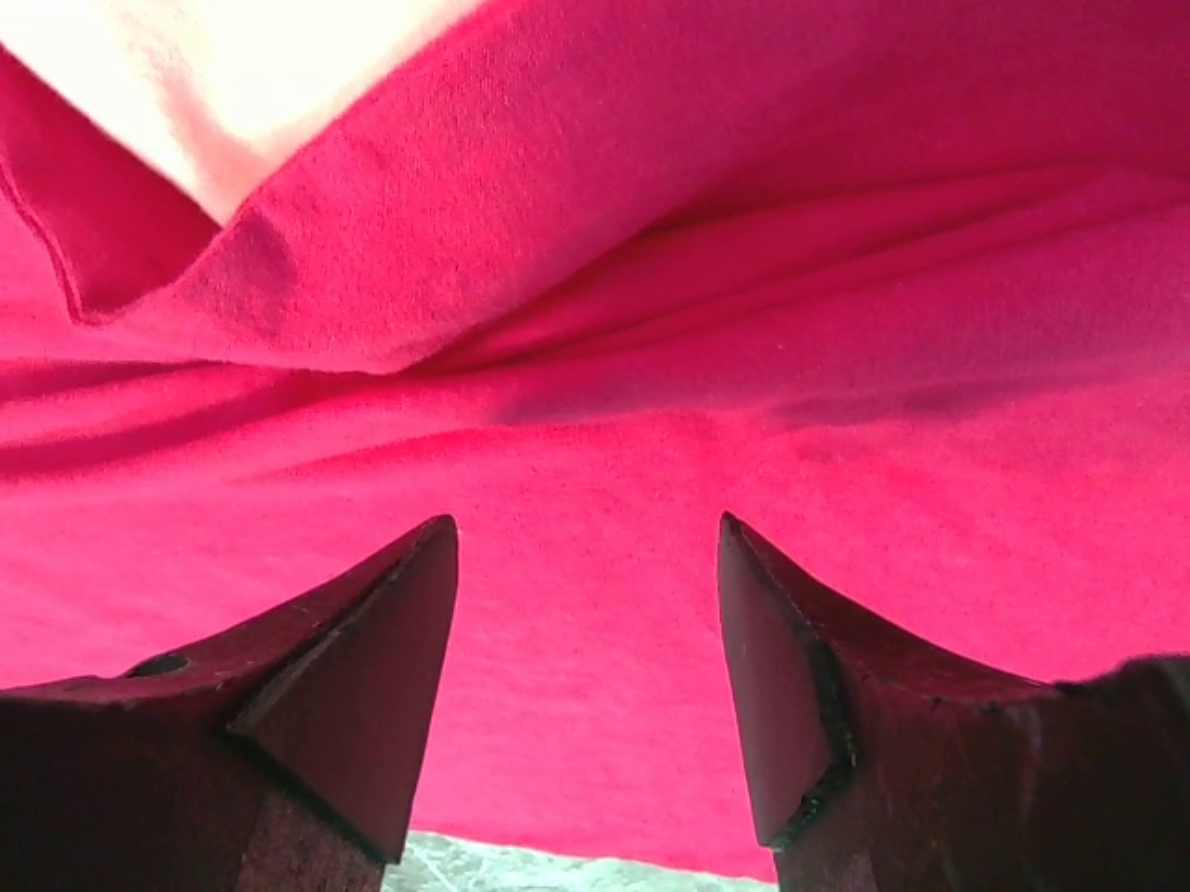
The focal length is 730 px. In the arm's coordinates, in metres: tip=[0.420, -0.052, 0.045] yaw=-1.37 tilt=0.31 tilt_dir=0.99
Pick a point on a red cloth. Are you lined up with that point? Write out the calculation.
Red cloth: at (828, 270)
Where the gripper would land: (615, 449)
Offset right in the image ≈ 0.039 m
Offset up in the image ≈ 0.055 m
Image right, in the arm's axes = (cos(yaw), sin(yaw)) = (cos(-1.37), sin(-1.37)) = (0.199, -0.980)
Image up, in the arm's axes = (-sin(yaw), cos(yaw)) = (0.980, 0.199)
Move = offset right * image right + offset up * image up = 0.039 * (0.199, -0.980) + 0.055 * (0.980, 0.199) = (0.062, -0.027) m
Target = tip + move = (0.420, -0.052) + (0.062, -0.027) = (0.482, -0.079) m
Length of the move = sqrt(0.062^2 + (-0.027)^2) = 0.068 m
Lined up (within 0.02 m)? 0.068 >= 0.02, so no
